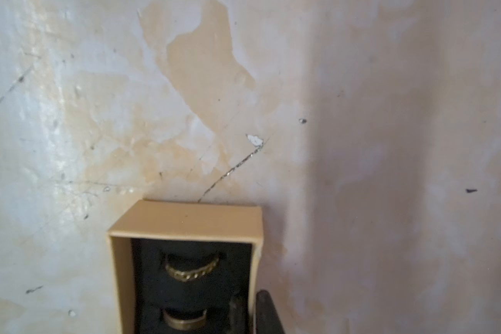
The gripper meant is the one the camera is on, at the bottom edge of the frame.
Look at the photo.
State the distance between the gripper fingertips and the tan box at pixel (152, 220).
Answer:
~47 mm
